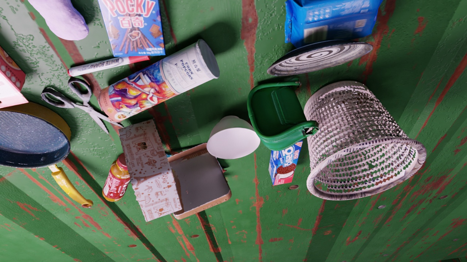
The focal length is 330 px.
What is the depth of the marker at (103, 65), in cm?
58.0
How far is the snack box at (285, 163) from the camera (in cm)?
86.9
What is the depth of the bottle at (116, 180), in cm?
84.3
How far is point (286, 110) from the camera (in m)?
0.629
